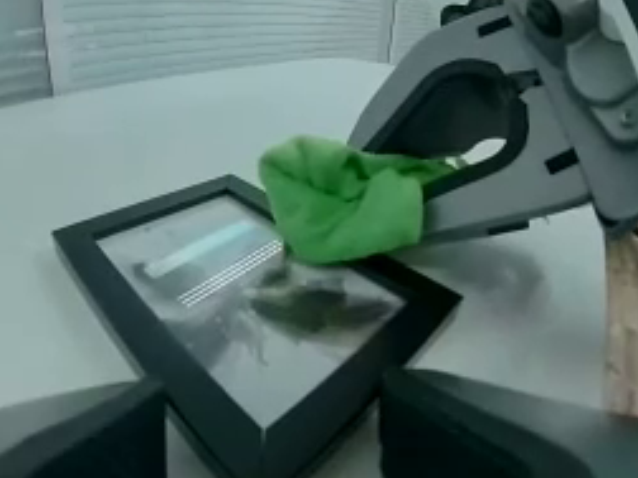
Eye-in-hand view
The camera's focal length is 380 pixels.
### Does the cloth measure less than 0.9 inches from side to side? Answer in JSON.
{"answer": false}

### Give the depth of the cloth relative to the camera. Report lengths in inches. Round it. Answer in JSON.
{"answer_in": 6}

